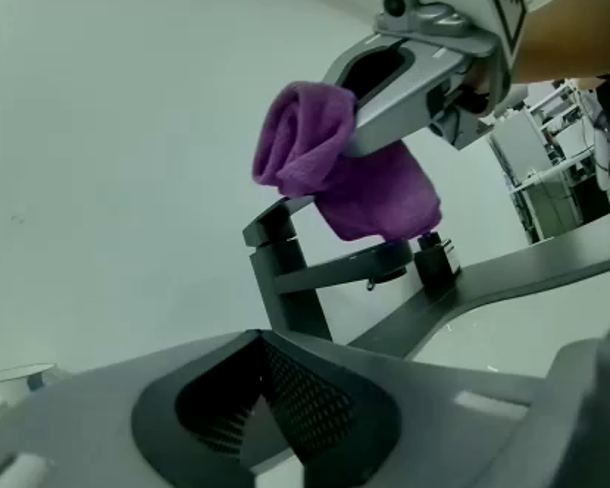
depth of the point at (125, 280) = 18.0 centimeters.
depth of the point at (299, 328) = 20.2 centimeters.
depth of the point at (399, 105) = 10.7 centimeters.
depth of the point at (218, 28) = 34.8 centimeters.
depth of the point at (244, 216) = 27.5 centimeters.
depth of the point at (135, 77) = 22.4 centimeters.
